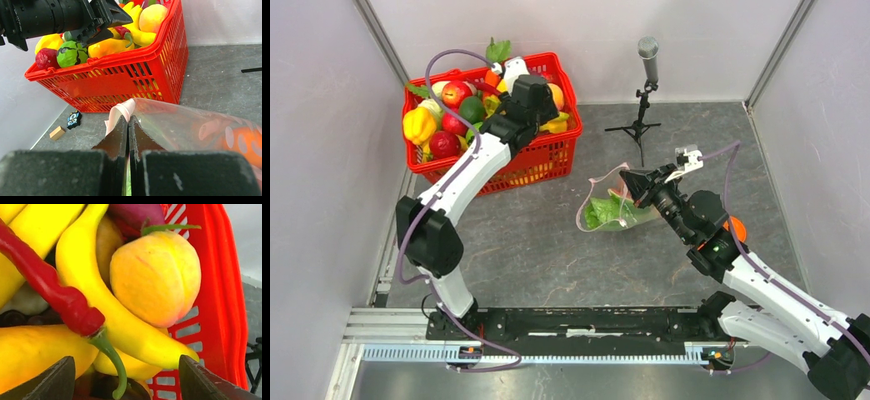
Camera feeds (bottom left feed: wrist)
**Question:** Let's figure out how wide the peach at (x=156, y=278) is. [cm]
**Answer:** It measures about 7.5 centimeters.

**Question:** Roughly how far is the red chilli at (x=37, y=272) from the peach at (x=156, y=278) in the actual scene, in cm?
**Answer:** I get 8.5 centimeters.

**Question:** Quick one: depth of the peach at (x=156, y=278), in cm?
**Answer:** Close to 18.8 centimeters.

